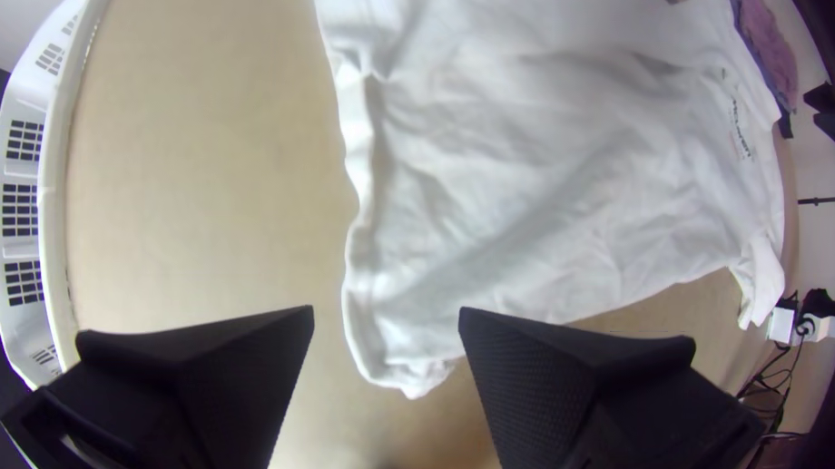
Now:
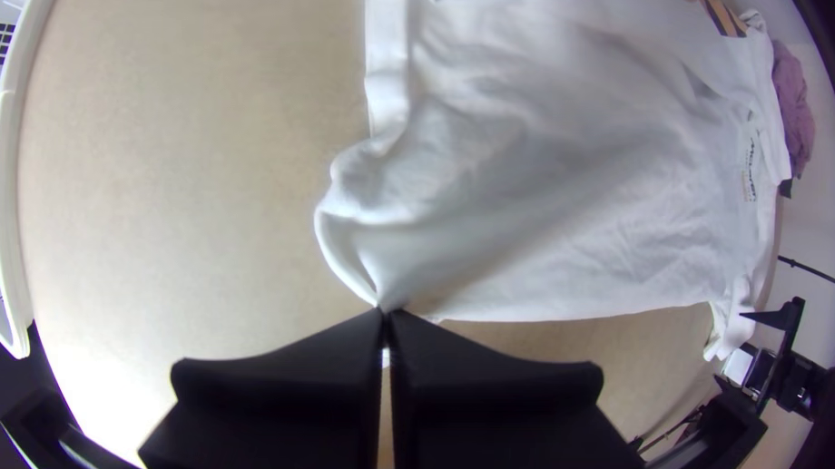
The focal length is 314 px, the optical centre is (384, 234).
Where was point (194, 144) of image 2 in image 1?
[225, 228]
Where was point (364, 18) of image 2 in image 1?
[337, 106]
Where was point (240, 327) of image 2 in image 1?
hidden
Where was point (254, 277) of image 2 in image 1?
hidden
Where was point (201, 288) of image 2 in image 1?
hidden
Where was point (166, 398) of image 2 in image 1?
hidden
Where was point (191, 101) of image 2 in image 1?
[216, 194]
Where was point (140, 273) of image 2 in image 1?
hidden
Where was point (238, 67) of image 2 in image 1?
[249, 163]
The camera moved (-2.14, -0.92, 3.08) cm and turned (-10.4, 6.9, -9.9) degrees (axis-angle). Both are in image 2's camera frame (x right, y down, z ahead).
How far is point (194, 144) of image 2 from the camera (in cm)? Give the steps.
Match in image 1: (225, 228)
Lens distortion: too large to triangulate
Estimated depth ~ 12.3 cm
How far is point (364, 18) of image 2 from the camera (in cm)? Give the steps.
Match in image 1: (337, 106)
Lens distortion: too large to triangulate
Estimated depth ~ 12.0 cm
